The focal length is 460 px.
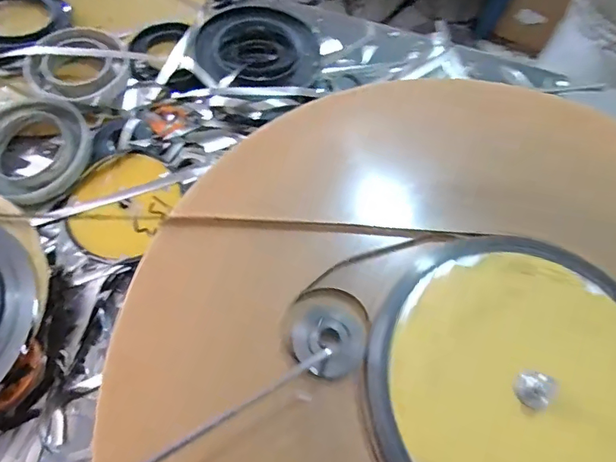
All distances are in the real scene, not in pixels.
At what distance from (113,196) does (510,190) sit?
22.44 inches

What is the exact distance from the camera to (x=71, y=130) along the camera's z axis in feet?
1.845

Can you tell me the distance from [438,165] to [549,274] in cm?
27.0

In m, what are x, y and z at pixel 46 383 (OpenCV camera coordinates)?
(-0.276, 0.162, 0.475)

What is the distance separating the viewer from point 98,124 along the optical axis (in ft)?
1.980

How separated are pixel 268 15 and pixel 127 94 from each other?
9.90 inches

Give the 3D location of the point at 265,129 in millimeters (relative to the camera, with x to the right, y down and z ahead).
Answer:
(-56, -132, 595)

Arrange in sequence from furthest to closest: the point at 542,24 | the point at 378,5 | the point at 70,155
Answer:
the point at 378,5
the point at 542,24
the point at 70,155

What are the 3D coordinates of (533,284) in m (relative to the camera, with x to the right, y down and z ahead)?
(0.249, 0.059, 0.516)

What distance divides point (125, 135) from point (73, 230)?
14.7cm

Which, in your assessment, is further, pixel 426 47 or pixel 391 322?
pixel 426 47

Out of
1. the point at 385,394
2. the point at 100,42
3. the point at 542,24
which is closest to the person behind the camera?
the point at 385,394

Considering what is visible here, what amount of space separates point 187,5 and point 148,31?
0.367ft

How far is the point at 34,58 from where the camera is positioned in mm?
626

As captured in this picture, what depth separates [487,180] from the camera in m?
0.721

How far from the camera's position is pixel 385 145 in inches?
28.71

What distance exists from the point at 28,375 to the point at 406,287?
1.340ft

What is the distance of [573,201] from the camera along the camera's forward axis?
665 mm

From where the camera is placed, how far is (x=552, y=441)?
448 mm

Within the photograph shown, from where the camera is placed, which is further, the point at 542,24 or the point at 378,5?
the point at 378,5

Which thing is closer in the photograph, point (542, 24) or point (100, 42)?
point (100, 42)

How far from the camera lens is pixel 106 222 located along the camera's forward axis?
0.549 meters

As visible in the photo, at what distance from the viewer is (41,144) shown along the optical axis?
0.611m
